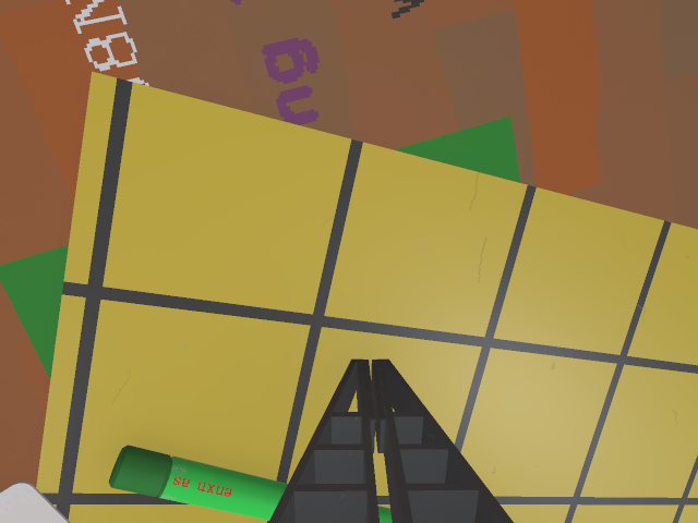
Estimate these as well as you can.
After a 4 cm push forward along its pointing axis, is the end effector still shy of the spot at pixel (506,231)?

no

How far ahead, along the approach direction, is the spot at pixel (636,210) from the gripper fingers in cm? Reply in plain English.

Counting only the direction the gripper points, the spot at pixel (636,210) is ahead of the jaw tips by 3.5 cm.

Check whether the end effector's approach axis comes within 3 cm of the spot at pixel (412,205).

no

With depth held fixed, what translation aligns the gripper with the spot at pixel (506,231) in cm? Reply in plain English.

In the plane at right angles to the fingers, the tool must move to align with the spot at pixel (506,231) by 4.4 cm right and 3.8 cm up.

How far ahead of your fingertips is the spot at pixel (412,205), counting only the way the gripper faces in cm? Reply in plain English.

The forward offset of the spot at pixel (412,205) from the gripper's fingertips along the tool axis is 1.4 cm.

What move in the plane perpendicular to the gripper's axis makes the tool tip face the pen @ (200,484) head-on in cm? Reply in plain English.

To aim the arm at the pen @ (200,484), jog it 4.7 cm left and 2.0 cm down.

